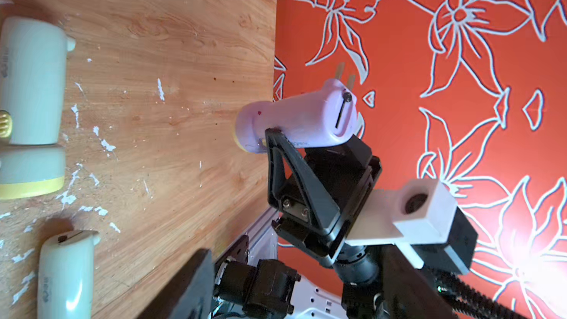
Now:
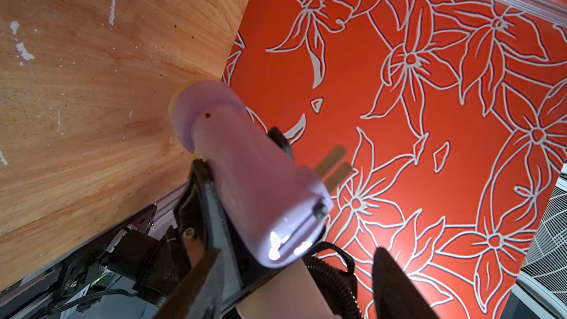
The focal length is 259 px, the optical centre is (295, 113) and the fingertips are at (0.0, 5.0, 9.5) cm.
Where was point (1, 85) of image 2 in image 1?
[100, 175]
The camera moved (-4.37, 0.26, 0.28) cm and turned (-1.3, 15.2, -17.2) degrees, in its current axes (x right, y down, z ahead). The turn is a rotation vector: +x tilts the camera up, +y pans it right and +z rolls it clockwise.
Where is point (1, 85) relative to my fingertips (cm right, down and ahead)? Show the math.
In image 1: (100, 175)
Lens distortion: small
Without the rotation = (100, 175) rotated by (1.3, -15.2, 17.2) degrees = (-50, 96)
Shift in x = -50 − 1 = -51 px
Pixels from centre = -50 − 295 = -345 px
Depth = (focal length × move right − pixels from centre × move ahead) / shift = (259 × (-4.37) − (-345) × 0.28) / (-51) = (-1131.83 − (-96.6)) / (-51) = -1035.23 / (-51) = 20.3 cm
Right of the camera ≈ -23.2 cm
Down from the camera ≈ -2.0 cm
Offset = (right, down, depth) − fingertips = (-23.2, -2.0, 20.3) − (0.0, 5.0, 9.5) = (-23.2, -7.0, 10.8) cm
Is that point where the fingertips would close? no
